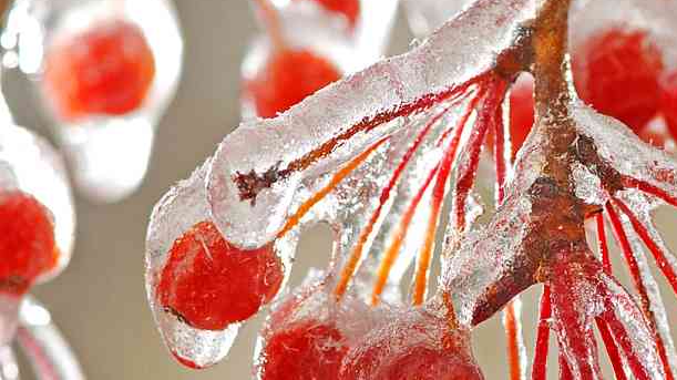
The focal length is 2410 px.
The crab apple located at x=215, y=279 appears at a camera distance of 21 cm.
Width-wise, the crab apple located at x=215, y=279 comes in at 1 cm.
